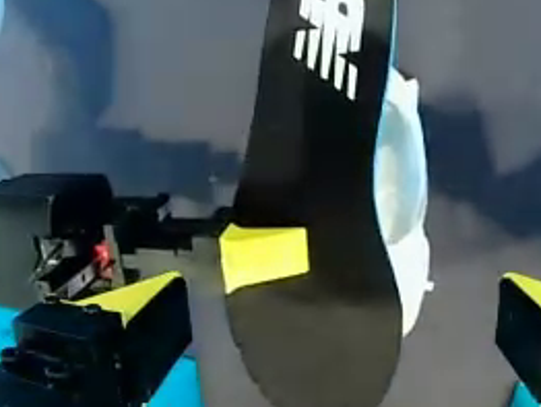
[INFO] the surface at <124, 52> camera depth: 0.493m.
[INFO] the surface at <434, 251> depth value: 0.451m.
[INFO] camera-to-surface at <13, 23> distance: 0.532m.
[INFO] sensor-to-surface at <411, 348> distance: 0.480m.
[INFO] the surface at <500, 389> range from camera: 0.467m.
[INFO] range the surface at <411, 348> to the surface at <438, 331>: 0.037m.
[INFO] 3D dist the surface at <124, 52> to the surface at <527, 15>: 0.472m.
